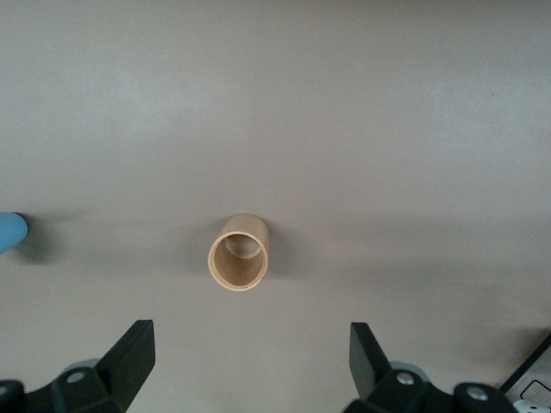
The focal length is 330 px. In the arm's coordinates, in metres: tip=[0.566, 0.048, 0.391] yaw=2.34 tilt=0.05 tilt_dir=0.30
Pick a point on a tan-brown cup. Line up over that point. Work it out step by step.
Tan-brown cup: pixel (238, 254)
Going straight down, the gripper lands at: (273, 206)
Gap right in the image ≈ -0.059 m
Gap up in the image ≈ -0.075 m
Image right, in the arm's axes = (cos(yaw), sin(yaw)) = (cos(2.34), sin(2.34)) = (-0.696, 0.718)
Image up, in the arm's axes = (-sin(yaw), cos(yaw)) = (-0.718, -0.696)
Move = gap right * image right + gap up * image up = -0.059 * (-0.696, 0.718) + (-0.075) * (-0.718, -0.696) = (0.095, 0.010) m
Goal = tip + move = (0.566, 0.048) + (0.095, 0.010) = (0.661, 0.058) m
Distance to move = sqrt(0.095^2 + 0.010^2) = 0.096 m
Lined up before moving (within 0.02 m)? 0.096 >= 0.02, so no
